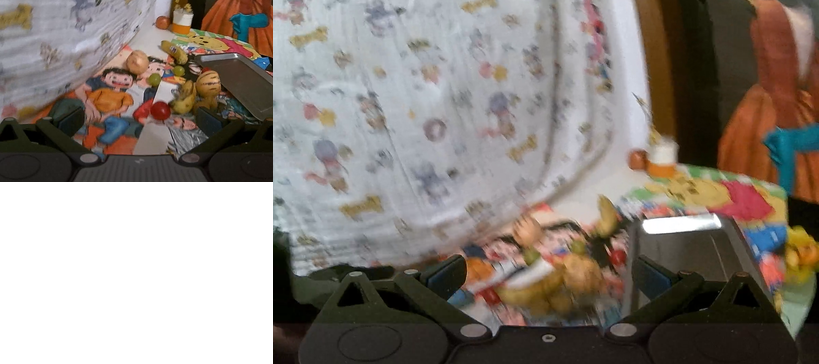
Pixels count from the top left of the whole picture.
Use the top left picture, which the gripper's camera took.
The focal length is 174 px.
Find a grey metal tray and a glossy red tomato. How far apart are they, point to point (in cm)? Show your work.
Grey metal tray: pixel (248, 83), depth ≈ 38.7 cm
Glossy red tomato: pixel (160, 110), depth ≈ 25.5 cm
Difference in the image plane ≈ 25.4 cm
Depth difference = 38.7 − 25.5 = 13.2 cm
Straight-line distance = √(difference in the image plane² + depth difference²) = √(25.4² + 13.2²) = 28.6 cm
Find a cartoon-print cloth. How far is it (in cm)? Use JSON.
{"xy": [110, 102], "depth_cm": 28.6}
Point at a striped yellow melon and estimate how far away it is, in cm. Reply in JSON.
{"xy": [208, 84], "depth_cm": 30.5}
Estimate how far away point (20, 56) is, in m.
0.16
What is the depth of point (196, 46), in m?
0.58
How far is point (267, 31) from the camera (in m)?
0.82
